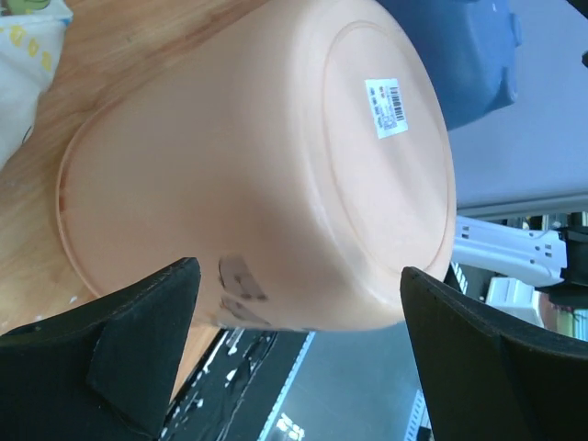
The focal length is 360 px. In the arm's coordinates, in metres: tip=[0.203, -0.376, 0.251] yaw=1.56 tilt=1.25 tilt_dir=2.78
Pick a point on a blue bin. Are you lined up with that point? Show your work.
Blue bin: pixel (466, 40)
Going straight down, the gripper lands at: (102, 282)
Gap right in the image ≈ 0.193 m
Gap up in the image ≈ 0.221 m
Image right, in the arm's axes = (cos(yaw), sin(yaw)) = (cos(1.56), sin(1.56)) = (0.011, 1.000)
Image up, in the arm's axes = (-sin(yaw), cos(yaw)) = (-1.000, 0.011)
Move = gap right × image right + gap up × image up = 0.193 × (0.011, 1.000) + 0.221 × (-1.000, 0.011) = (-0.219, 0.195) m
Target = tip + move = (0.203, -0.376) + (-0.219, 0.195) = (-0.016, -0.181) m
Distance to move = √((-0.219)² + 0.195²) = 0.293 m
Lined up (within 0.02 m)? 0.293 ≥ 0.02, so no
